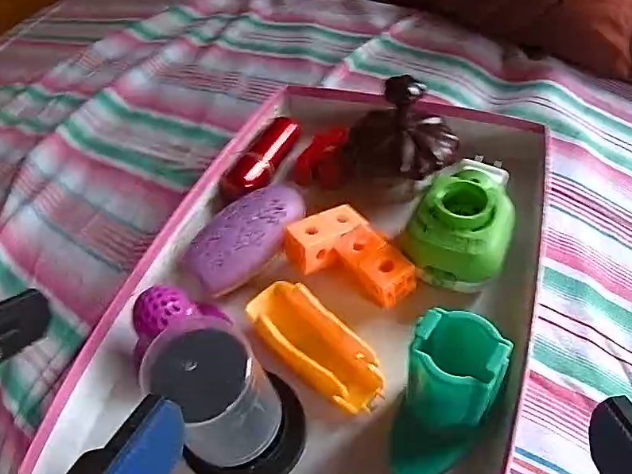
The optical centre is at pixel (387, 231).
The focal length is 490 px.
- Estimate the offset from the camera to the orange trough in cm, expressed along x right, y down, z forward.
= [-3.0, 3.8, 20.8]
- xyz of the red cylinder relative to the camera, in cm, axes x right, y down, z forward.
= [-7.3, -5.4, 28.3]
